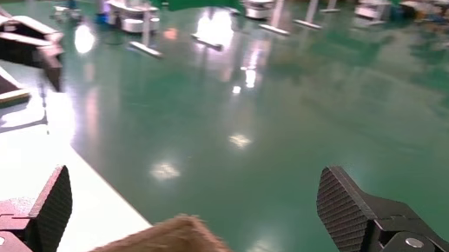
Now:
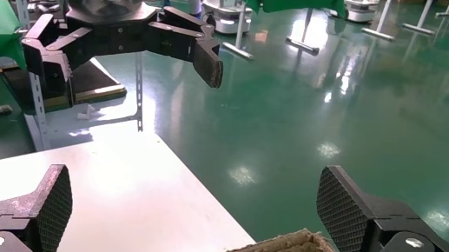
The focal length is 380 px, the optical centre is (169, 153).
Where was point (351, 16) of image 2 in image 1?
[250, 14]
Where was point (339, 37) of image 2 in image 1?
[241, 33]
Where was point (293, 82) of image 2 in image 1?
[201, 77]
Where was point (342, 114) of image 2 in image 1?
[250, 105]
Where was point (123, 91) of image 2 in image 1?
[27, 96]
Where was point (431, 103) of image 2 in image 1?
[321, 91]
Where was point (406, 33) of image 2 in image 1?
[298, 28]
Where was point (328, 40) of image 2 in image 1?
[233, 36]
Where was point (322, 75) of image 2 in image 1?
[229, 69]
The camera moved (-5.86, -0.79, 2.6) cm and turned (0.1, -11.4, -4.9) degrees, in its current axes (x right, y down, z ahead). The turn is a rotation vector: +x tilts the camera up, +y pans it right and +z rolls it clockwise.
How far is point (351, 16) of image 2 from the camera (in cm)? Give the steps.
In image 1: (250, 14)
Lens distortion: small
Corrected for the turn = (250, 14) rotated by (-0.1, 11.4, 4.9) degrees = (346, 16)
Parallax in x = 346 − 351 = -5 px, too small to triangulate
Depth ≈ 538.4 cm
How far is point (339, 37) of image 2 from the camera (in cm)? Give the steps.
In image 1: (241, 33)
Lens distortion: small
Corrected for the turn = (241, 33) rotated by (-0.1, 11.4, 4.9) degrees = (334, 37)
Parallax in x = 334 − 339 = -5 px, too small to triangulate
Depth ≈ 466.2 cm
